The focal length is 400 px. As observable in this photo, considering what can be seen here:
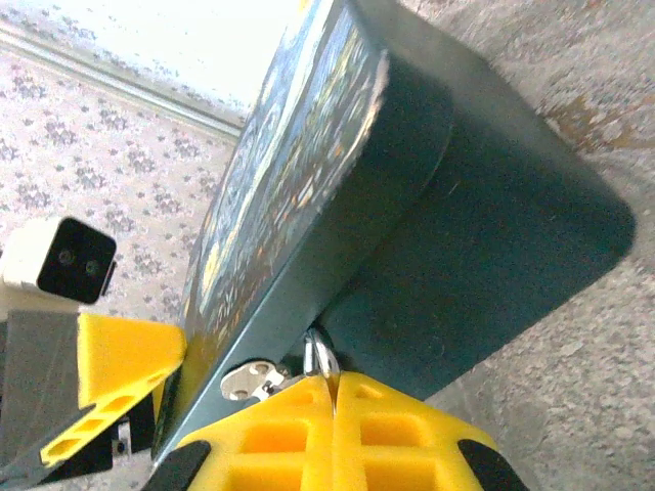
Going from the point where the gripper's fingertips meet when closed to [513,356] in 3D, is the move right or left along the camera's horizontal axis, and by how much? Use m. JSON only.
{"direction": "right", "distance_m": 0.051}

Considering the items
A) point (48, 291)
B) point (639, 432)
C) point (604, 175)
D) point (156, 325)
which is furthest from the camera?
point (48, 291)

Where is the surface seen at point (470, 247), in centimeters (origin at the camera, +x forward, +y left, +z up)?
(8.6, -3.0, 0.0)

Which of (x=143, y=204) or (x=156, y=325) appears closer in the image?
(x=156, y=325)

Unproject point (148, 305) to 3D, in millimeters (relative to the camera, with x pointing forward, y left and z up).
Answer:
(688, 311, -103)

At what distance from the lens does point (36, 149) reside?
2.126 feet

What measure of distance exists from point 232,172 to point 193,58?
545 mm

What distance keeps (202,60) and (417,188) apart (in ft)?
2.198

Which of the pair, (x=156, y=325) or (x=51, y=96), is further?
(x=51, y=96)

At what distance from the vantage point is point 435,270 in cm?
9.0

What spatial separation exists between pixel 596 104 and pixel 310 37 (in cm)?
8.6

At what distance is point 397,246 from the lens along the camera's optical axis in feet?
0.273

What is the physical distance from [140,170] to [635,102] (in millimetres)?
749

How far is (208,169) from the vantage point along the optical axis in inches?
30.38

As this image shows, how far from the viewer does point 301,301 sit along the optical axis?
87mm

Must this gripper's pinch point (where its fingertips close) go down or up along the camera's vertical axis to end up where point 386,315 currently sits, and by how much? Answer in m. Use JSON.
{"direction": "up", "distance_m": 0.018}

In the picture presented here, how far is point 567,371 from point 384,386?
0.050 metres

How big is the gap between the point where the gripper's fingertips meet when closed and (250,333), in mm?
24

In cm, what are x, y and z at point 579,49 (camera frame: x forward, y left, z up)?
(12.3, -7.8, 6.1)

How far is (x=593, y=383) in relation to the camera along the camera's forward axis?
0.302 feet

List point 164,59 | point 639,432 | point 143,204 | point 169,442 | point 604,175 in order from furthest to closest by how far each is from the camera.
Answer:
1. point 143,204
2. point 164,59
3. point 169,442
4. point 604,175
5. point 639,432

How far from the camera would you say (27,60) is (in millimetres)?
660

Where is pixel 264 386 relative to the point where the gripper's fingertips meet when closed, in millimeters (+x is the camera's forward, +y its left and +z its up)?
(14, 18, -2)

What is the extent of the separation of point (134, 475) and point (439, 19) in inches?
29.46

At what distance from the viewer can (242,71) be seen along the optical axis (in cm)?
63.8

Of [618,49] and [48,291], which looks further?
[48,291]

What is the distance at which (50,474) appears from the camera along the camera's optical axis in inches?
6.71
